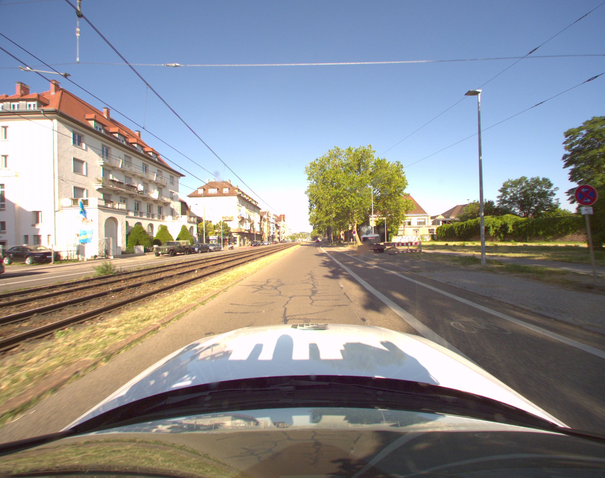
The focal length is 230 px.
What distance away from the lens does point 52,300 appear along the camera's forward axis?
21.0ft

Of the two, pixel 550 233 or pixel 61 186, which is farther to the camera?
pixel 550 233

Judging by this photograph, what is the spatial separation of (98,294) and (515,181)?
62.6 m

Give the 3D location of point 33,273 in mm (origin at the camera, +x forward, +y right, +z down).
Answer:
(14610, -17669, 2294)

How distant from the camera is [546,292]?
6.19m

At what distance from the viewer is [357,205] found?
1309 inches

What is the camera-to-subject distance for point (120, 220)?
94.3ft

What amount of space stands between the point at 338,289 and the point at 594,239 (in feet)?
69.8

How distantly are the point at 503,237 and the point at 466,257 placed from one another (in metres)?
36.4

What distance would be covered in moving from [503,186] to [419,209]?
25483 millimetres

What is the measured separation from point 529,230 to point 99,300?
169 feet

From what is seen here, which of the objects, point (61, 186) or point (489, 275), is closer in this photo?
point (489, 275)

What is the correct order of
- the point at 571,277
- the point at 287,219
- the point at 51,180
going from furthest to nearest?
the point at 287,219, the point at 51,180, the point at 571,277

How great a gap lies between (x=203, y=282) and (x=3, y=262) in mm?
14050

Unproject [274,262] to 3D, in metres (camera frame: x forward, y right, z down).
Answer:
(15.14, -2.14, 1.64)

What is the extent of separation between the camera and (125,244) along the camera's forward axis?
29.7 meters

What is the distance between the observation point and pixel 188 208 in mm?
78988

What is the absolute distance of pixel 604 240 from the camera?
15920 millimetres

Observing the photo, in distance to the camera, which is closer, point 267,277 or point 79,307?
point 79,307

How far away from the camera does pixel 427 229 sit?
64.2 meters

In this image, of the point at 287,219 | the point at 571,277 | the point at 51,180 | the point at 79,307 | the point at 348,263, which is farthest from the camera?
the point at 287,219

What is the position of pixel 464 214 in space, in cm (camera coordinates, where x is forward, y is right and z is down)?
(5540, 3870, -570)

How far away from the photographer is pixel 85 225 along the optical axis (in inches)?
847
